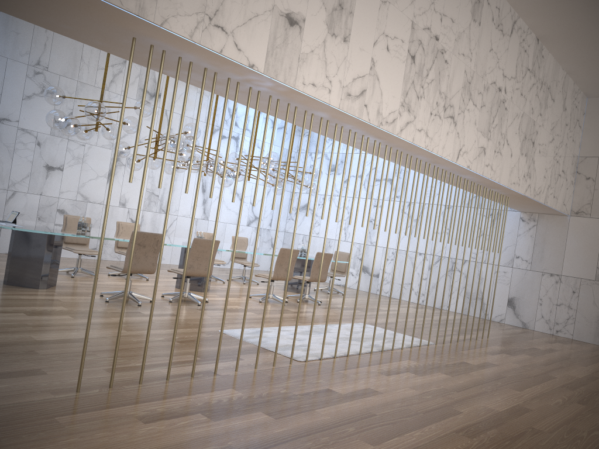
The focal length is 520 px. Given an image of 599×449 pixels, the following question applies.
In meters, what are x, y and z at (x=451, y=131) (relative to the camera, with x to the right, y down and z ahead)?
(1.92, -1.18, 6.54)

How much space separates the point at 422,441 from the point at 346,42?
3.45 metres

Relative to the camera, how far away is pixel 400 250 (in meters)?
13.3

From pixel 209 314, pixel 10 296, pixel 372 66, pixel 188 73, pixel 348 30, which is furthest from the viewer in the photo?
pixel 209 314

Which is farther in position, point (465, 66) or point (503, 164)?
point (503, 164)

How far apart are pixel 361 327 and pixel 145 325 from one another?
133 inches

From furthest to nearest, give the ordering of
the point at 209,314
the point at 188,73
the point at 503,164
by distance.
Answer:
the point at 503,164
the point at 209,314
the point at 188,73

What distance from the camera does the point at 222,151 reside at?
14.0 meters

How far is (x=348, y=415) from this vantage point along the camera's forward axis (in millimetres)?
3896

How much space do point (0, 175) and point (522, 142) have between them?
9.55 meters

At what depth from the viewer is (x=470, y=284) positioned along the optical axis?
474 inches

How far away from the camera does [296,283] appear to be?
11.2 meters

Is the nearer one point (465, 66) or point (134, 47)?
point (134, 47)

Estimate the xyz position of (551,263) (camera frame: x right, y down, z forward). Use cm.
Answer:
(531, 83, 1094)

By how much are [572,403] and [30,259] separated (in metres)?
6.80

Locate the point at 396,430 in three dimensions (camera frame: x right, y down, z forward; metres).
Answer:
(0.70, 1.48, 3.73)

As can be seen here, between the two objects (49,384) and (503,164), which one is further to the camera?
(503,164)

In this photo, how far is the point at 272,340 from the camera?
236 inches

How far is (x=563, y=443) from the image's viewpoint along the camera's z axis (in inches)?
158

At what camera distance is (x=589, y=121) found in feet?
35.3

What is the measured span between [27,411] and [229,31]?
2.86 metres

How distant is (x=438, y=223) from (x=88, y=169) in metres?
7.83

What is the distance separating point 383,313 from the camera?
33.1ft
